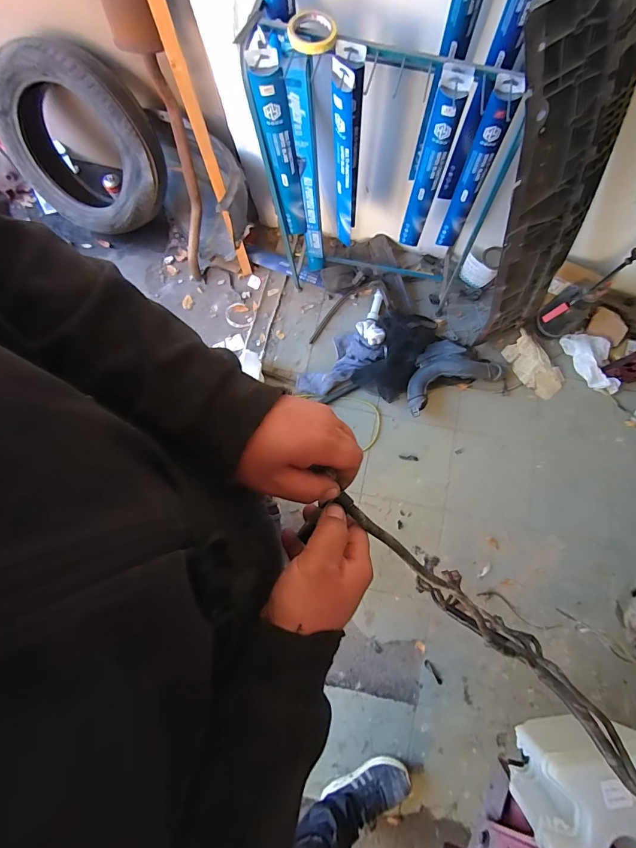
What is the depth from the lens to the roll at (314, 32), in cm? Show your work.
Opposite edges: (286, 32), (337, 32)
True span parallel to the image plane ≈ 10.3 cm
Span in the image = 337 - 286 = 51 px
Focal length ≈ 390 px
Distance = focal length × true span / span in the image = 390 × 10.3 / 51 = 78.8 cm
